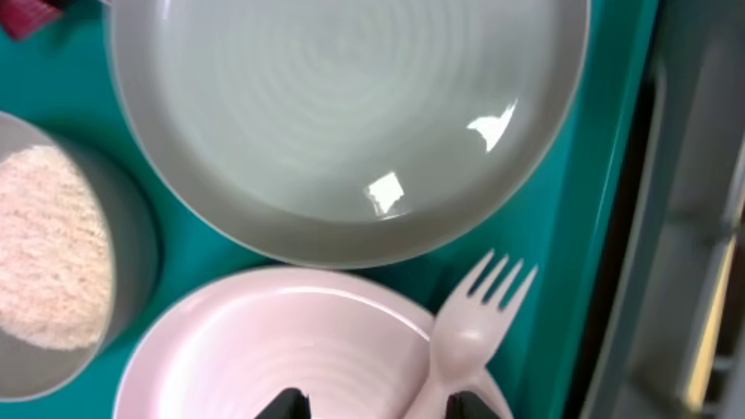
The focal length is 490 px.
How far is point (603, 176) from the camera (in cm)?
18.5
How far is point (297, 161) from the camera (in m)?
0.213
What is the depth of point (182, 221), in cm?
22.9
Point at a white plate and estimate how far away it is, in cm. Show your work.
Pixel: (309, 330)
Opposite edges: (120, 388), (418, 388)
Size in pixels = 418 - 120 = 298 px
True size ≈ 13.7 cm
Depth = focal length · true size / size in pixels = 490 · 13.7 / 298 = 22.5 cm
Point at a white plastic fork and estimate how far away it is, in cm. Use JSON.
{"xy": [472, 324], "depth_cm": 18.6}
